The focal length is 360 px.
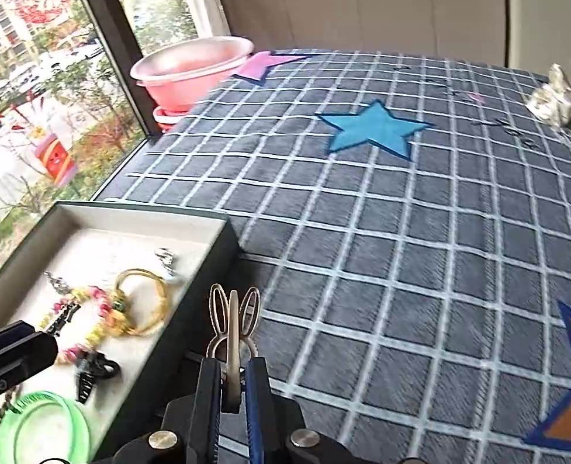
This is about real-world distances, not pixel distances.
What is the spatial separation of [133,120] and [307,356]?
128.1 cm

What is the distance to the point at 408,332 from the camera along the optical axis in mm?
203

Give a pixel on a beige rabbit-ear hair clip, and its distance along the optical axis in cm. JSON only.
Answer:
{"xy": [234, 314], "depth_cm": 14.1}

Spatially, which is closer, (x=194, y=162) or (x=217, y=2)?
(x=194, y=162)

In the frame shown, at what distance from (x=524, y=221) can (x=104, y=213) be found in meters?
0.370

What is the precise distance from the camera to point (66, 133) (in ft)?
3.087

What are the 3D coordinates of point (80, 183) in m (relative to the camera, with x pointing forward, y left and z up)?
(1.022, 0.651, 0.175)

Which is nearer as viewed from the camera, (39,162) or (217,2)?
(39,162)

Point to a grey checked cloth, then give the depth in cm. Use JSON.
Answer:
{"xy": [414, 261], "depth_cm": 24.1}

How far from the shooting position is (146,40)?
116.2 cm

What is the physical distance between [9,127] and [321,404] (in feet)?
3.388

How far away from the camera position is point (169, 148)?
0.414m

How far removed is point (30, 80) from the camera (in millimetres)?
785

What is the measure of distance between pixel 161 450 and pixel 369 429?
0.139 meters

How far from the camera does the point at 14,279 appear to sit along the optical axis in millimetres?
271

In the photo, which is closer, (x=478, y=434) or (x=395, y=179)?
(x=478, y=434)

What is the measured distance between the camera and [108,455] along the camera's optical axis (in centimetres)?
14.4

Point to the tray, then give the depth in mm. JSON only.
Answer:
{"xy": [181, 314], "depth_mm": 206}

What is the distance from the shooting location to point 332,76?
1.606 feet

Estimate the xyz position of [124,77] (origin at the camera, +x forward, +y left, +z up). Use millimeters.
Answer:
(1119, 550, 577)
